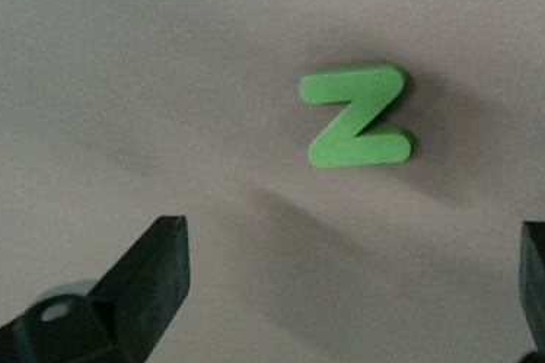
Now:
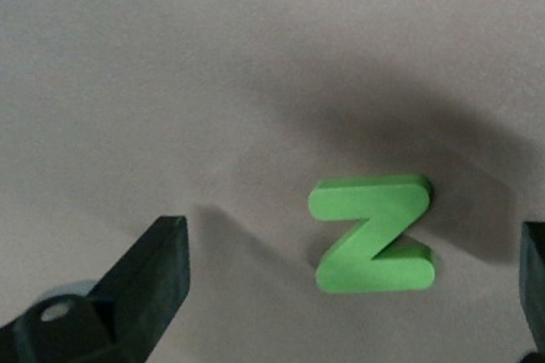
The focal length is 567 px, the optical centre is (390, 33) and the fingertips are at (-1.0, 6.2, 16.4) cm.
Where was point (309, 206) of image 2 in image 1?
[300, 92]
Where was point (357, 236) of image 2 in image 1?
[342, 116]
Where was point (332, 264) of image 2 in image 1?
[322, 141]
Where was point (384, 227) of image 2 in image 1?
[365, 106]
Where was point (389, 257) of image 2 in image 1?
[371, 134]
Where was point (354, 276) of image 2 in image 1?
[341, 151]
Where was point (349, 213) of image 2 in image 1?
[335, 97]
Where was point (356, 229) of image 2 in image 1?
[341, 110]
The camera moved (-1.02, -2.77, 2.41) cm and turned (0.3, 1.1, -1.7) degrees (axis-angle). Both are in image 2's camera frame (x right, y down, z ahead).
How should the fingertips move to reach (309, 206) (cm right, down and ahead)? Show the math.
Match in image 1: (300, 92)
Lens distortion: small
Corrected for the turn = (300, 92) rotated by (-0.3, -1.1, 1.7) degrees = (287, 92)
Shift in y = 92 - 206 = -114 px
Pixels from centre = 92 - 33 = 59 px
Depth = (focal length * move down - pixels from centre * move ahead) / shift = (567 * (-2.77) - 59 * 2.41) / (-114) = (-1570.59 - 142.19) / (-114) = -1712.78 / (-114) = 15.0 cm
Right of the camera = (x - centre x) * depth / focal length = (309 - 390) * 15.0 / 567 = -2.1 cm
Down from the camera = (y - centre y) * depth / focal length = (206 - 33) * 15.0 / 567 = 4.6 cm
Offset = (right, down, depth) - fingertips = (-2.1, 4.6, 15.0) - (-1.0, 6.2, 16.4) = (-1.1, -1.6, -1.4) cm
Between the fingers? maybe
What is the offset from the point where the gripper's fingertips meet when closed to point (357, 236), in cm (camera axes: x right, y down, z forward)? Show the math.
Match in image 1: (342, 116)
Lens distortion: small
Corrected for the turn = (342, 116) rotated by (-0.3, -1.1, 1.7) degrees = (328, 118)
Shift in y = 118 - 236 = -118 px
Pixels from centre = 118 - 33 = 85 px
Depth = (focal length * move down - pixels from centre * move ahead) / shift = (567 * (-2.77) - 85 * 2.41) / (-118) = (-1570.59 - 204.85) / (-118) = -1775.44 / (-118) = 15.0 cm
Right of the camera = (x - centre x) * depth / focal length = (357 - 390) * 15.0 / 567 = -0.9 cm
Down from the camera = (y - centre y) * depth / focal length = (236 - 33) * 15.0 / 567 = 5.4 cm
Offset = (right, down, depth) - fingertips = (-0.9, 5.4, 15.0) - (-1.0, 6.2, 16.4) = (0.1, -0.8, -1.4) cm
Between the fingers? yes
